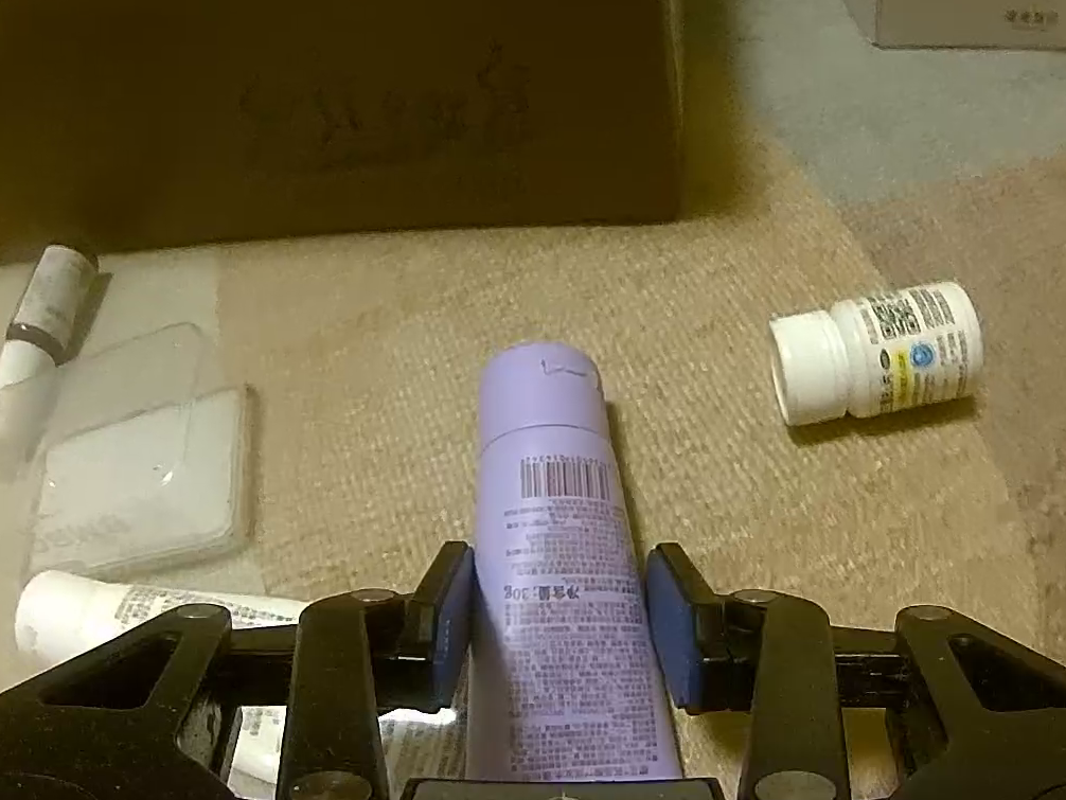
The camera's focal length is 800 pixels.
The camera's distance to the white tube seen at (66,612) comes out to fifteen centimetres.
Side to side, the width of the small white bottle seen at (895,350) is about three centimetres.
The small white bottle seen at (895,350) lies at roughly sixteen centimetres from the camera.
